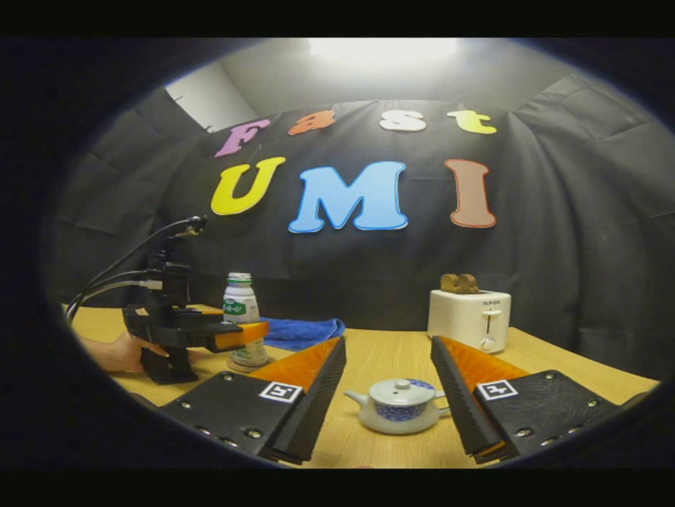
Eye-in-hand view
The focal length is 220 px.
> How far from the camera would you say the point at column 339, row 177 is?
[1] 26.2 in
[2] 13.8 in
[1] 26.2 in
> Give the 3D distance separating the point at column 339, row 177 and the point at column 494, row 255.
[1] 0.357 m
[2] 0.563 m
[2] 0.563 m
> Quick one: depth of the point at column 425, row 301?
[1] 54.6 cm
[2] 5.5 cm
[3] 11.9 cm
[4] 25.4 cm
[1] 54.6 cm
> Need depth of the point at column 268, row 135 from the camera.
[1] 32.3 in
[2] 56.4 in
[1] 32.3 in
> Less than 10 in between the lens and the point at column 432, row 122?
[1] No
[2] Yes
[1] No
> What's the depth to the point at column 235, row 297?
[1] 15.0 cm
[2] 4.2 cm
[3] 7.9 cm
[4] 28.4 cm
[4] 28.4 cm
